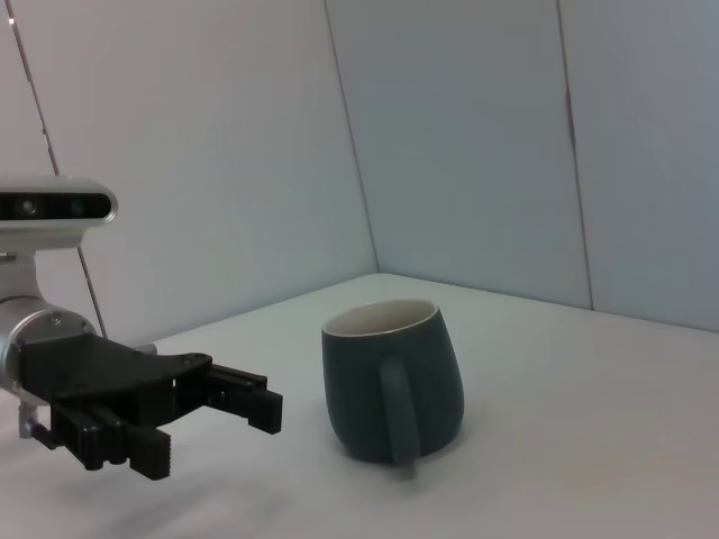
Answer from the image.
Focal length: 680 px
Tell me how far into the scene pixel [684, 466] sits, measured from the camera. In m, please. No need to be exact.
0.38

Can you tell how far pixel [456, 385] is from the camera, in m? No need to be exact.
0.45

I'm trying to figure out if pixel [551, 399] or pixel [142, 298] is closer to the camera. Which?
pixel [551, 399]

